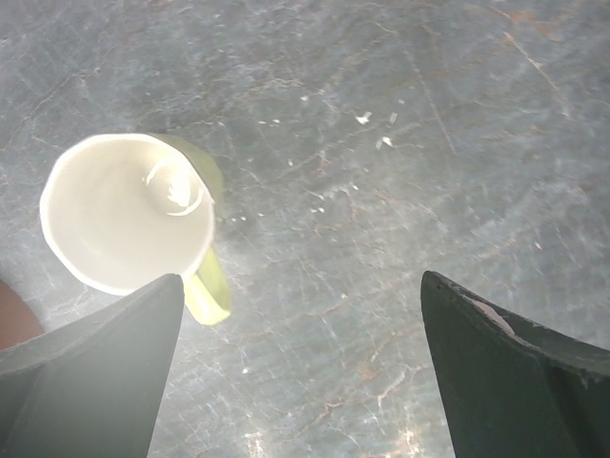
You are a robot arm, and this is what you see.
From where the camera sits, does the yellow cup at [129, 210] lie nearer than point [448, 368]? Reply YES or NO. NO
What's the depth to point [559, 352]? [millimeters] Approximately 77 millimeters
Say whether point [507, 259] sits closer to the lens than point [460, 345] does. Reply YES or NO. NO
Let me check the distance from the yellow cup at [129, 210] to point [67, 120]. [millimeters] Approximately 89 millimeters
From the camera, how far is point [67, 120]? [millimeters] Approximately 294 millimeters
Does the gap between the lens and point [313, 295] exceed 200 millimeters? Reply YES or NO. YES
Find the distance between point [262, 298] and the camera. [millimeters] Approximately 336 millimeters
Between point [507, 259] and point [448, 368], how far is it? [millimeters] Approximately 258 millimeters
